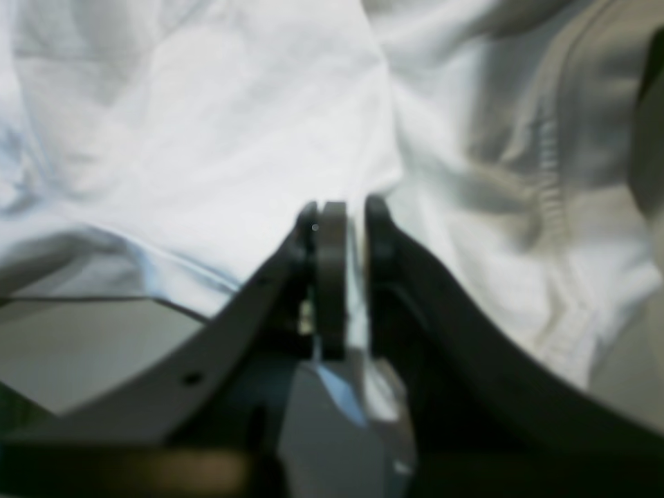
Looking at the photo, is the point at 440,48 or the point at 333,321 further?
the point at 440,48

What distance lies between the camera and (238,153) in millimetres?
171

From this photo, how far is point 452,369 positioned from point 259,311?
0.038m

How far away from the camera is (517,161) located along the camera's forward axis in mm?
134

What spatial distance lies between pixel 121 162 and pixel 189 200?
4.5 cm

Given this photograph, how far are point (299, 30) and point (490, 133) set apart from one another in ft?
0.287

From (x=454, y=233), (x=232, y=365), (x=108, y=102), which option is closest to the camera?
(x=232, y=365)

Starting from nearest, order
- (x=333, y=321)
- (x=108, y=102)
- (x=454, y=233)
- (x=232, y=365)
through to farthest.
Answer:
(x=232, y=365) → (x=333, y=321) → (x=454, y=233) → (x=108, y=102)

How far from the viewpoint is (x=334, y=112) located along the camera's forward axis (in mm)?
157

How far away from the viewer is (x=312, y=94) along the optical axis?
0.526ft

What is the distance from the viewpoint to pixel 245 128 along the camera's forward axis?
0.559 ft

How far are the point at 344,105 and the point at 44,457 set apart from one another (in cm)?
14.5

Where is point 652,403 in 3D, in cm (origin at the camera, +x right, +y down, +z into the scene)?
(12.8, 6.2, 14.4)

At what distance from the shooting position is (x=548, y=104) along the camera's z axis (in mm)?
126

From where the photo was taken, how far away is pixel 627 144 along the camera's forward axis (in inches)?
4.96

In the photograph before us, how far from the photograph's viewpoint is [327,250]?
0.094m

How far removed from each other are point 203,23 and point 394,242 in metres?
0.154

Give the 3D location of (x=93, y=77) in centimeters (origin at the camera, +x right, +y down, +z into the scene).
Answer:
(-11.7, -8.5, 19.2)

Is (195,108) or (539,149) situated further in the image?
(195,108)

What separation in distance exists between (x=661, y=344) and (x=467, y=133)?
0.112m

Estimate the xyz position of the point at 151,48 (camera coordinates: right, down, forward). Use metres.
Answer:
(-0.088, -0.098, 0.188)

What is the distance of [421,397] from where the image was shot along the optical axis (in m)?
0.078

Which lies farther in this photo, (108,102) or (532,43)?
(108,102)
